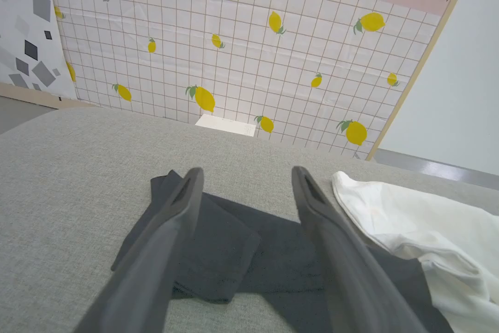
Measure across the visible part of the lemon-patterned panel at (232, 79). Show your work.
Real size: about 127.3 cm
Edges: (77, 79), (410, 79)
Size in the image = 410 - 77 = 333 px
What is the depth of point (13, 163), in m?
0.265
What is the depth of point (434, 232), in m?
0.225
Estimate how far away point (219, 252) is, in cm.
19.9
